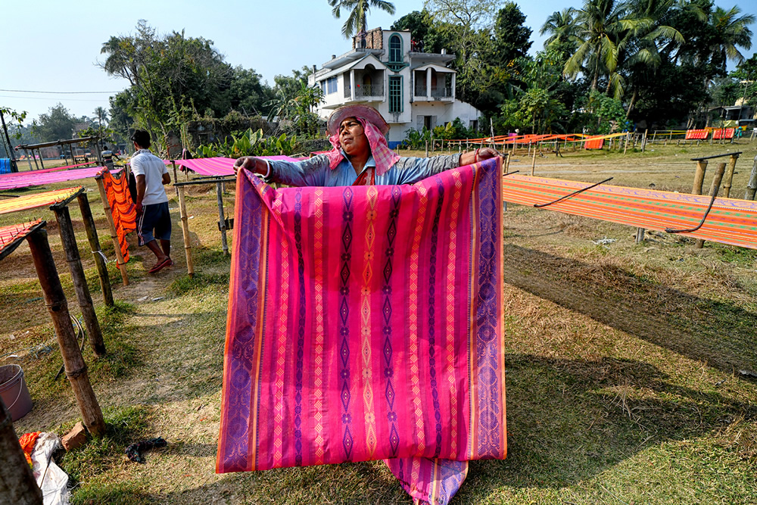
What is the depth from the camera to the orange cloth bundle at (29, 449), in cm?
218.9
